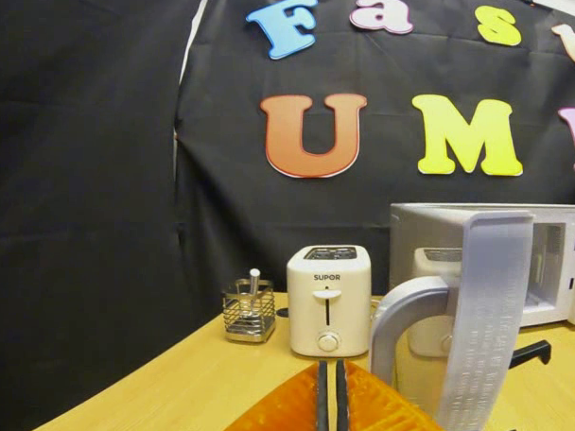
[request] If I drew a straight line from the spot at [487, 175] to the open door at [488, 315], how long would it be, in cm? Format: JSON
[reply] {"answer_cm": 81.8}
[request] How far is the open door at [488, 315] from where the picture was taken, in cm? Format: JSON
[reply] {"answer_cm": 10.1}
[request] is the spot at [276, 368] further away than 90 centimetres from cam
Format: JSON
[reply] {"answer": false}
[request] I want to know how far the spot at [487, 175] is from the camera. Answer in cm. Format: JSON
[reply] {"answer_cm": 73.1}
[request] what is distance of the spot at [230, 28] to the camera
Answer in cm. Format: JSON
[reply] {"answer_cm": 87.1}
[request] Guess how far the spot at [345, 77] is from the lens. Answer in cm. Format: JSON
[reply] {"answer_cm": 82.2}
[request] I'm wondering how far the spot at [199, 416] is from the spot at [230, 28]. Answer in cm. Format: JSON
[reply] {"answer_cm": 117.2}
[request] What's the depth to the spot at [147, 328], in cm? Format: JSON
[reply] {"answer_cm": 72.8}
